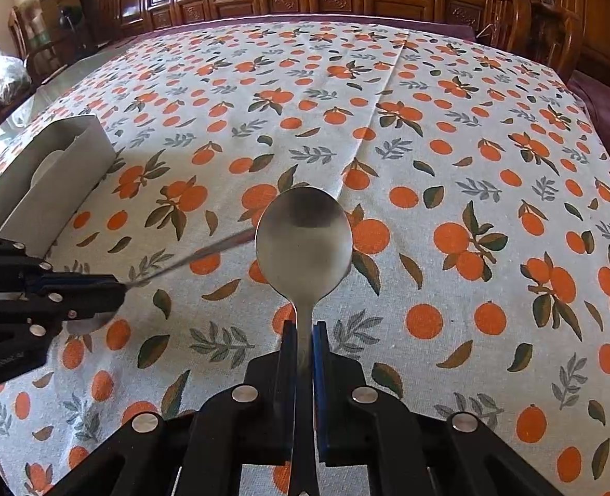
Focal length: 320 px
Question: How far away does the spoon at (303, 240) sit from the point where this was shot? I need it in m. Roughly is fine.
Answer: Roughly 0.14 meters.

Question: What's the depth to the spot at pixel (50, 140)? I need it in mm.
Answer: Roughly 284 millimeters from the viewpoint.

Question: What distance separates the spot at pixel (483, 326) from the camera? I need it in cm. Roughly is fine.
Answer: It's 16 centimeters away.

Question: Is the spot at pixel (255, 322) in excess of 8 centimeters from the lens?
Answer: Yep.

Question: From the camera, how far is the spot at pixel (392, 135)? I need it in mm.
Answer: Somewhere near 265 millimeters.

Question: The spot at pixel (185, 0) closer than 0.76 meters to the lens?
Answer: Nope.

